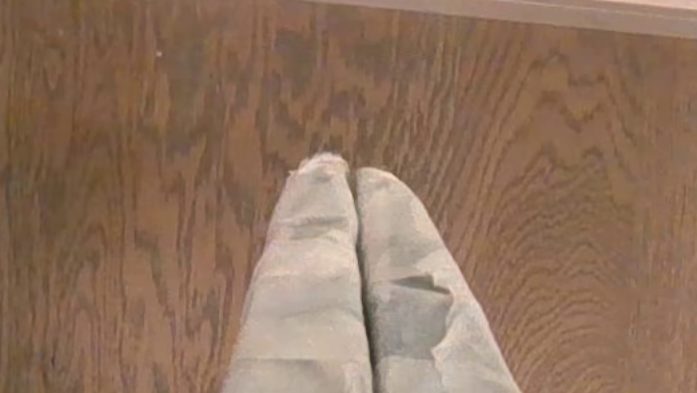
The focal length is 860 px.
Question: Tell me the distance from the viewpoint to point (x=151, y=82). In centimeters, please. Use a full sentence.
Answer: Seen from the camera, point (x=151, y=82) lies at a depth of 57.8cm.

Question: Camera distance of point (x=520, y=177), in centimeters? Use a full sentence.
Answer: The estimated depth of point (x=520, y=177) from the camera is 60.8cm.

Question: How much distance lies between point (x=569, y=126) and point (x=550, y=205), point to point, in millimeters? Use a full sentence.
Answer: Between point (x=569, y=126) and point (x=550, y=205), the distance is 57mm.

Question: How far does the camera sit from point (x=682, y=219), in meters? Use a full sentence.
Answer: Relative to the camera, point (x=682, y=219) sits at a depth of 0.618m.

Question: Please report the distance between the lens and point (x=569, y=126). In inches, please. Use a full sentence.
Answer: From the lens, point (x=569, y=126) is about 24.2in away.

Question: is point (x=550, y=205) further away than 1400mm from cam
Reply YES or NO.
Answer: NO

